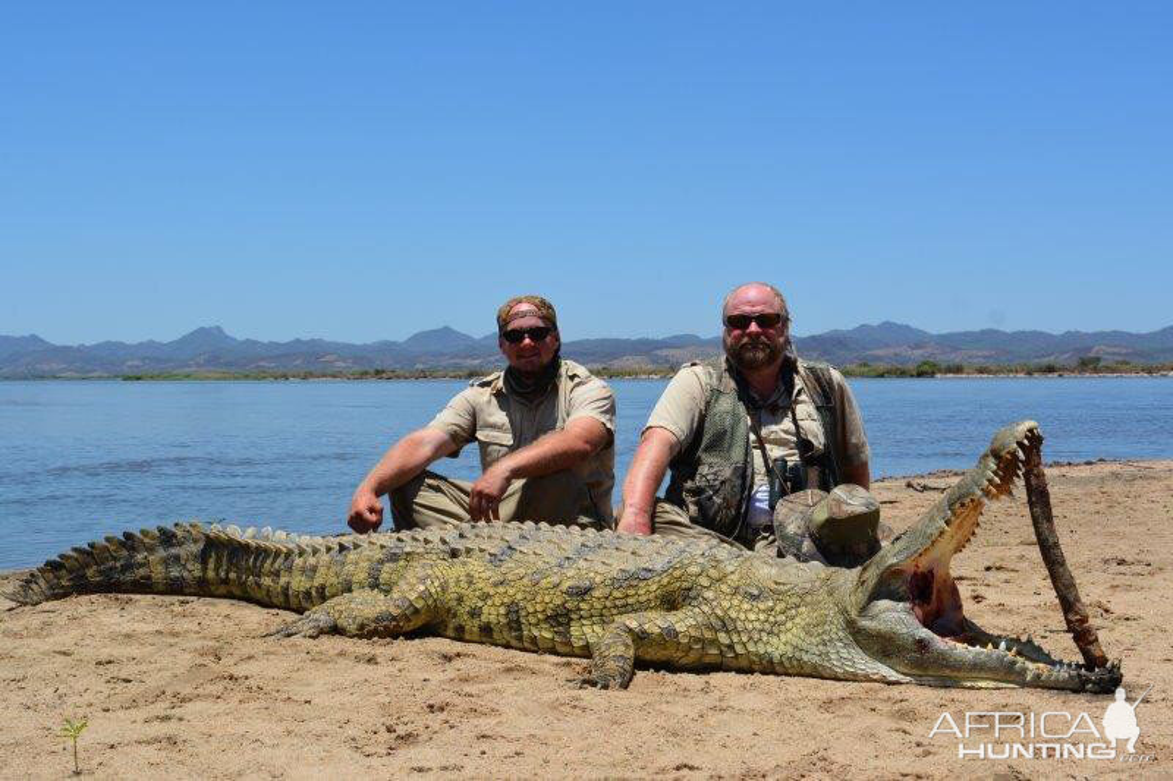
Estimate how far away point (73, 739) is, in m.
3.824
